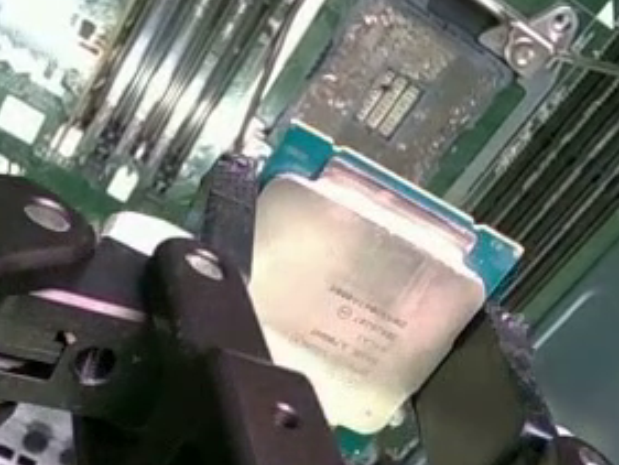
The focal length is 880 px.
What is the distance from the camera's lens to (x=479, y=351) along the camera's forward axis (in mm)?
146

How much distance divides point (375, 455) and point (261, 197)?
224 millimetres

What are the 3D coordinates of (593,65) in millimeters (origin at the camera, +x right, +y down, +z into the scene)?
(83, -48, 266)

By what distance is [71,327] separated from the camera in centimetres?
9.9

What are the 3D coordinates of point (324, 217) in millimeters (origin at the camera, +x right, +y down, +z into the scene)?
(2, -2, 141)

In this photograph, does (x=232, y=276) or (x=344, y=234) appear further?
(x=344, y=234)

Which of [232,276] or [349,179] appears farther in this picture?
[349,179]

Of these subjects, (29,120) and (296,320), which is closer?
(296,320)

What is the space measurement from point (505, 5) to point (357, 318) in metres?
0.15

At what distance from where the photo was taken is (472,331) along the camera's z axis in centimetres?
15.0

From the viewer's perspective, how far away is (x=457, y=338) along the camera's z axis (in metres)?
0.15

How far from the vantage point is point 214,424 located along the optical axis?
82 millimetres

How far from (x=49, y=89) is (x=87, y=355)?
19.2 cm

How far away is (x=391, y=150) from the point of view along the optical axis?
0.28 metres

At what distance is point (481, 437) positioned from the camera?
13.4 centimetres

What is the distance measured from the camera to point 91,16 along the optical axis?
0.876ft

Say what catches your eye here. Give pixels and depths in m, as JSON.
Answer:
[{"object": "socket", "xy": [410, 76], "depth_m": 0.270}, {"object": "cpu", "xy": [362, 294], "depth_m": 0.146}]

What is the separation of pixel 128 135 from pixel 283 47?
5.5 centimetres
